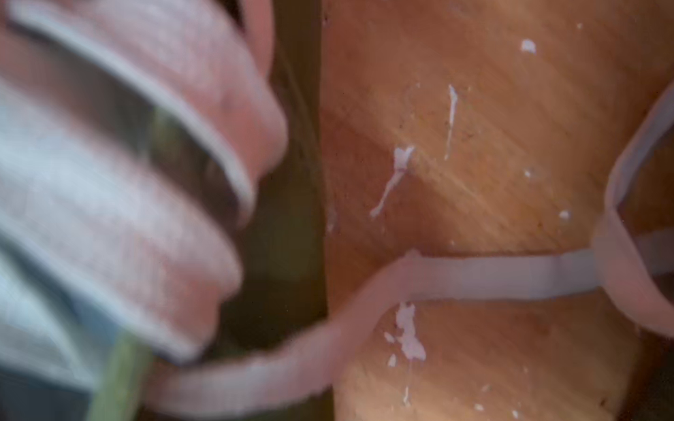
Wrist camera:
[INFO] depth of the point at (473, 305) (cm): 14.1
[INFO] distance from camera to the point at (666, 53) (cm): 14.4
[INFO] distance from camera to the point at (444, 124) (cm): 13.6
